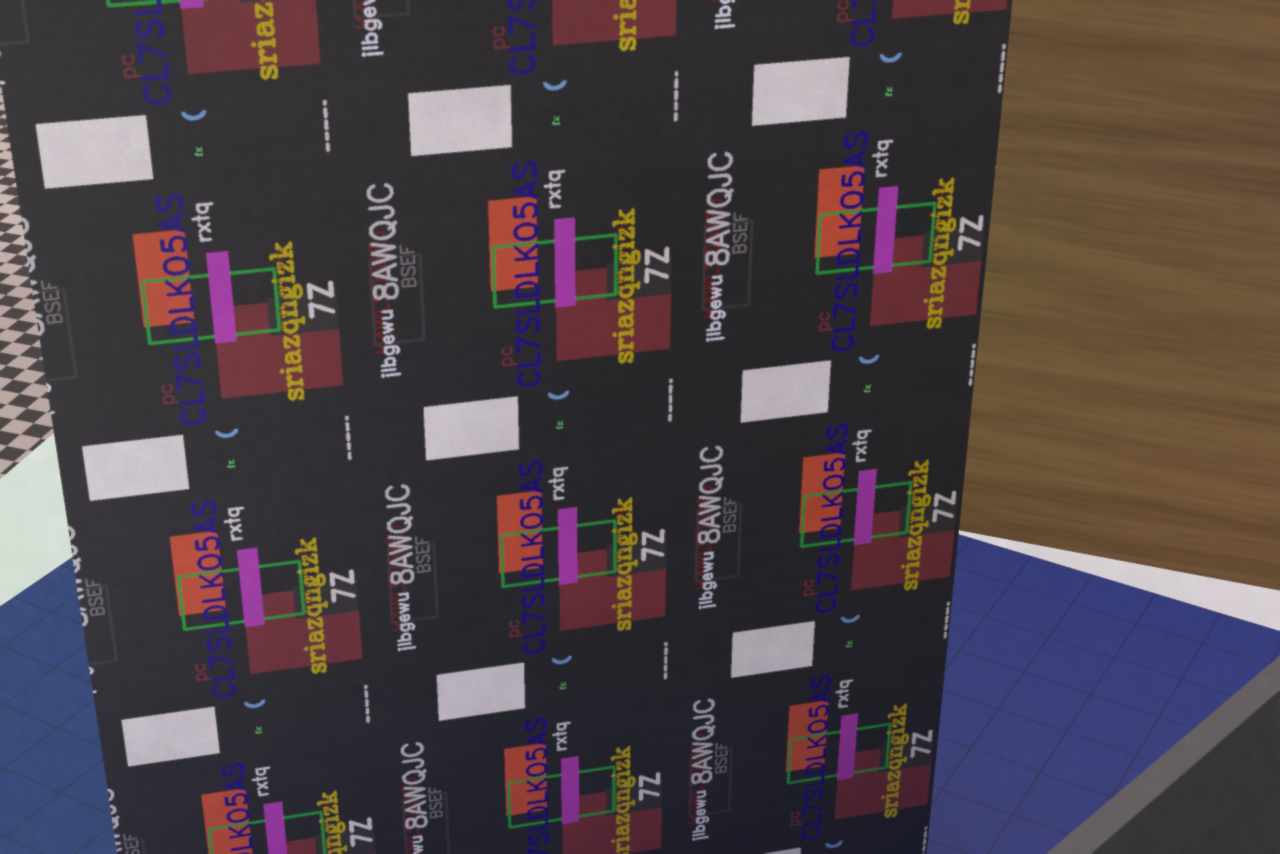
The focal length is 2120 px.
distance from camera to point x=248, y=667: 47 centimeters
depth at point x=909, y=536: 49 centimeters
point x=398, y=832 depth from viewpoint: 50 centimeters
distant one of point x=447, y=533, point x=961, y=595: point x=961, y=595
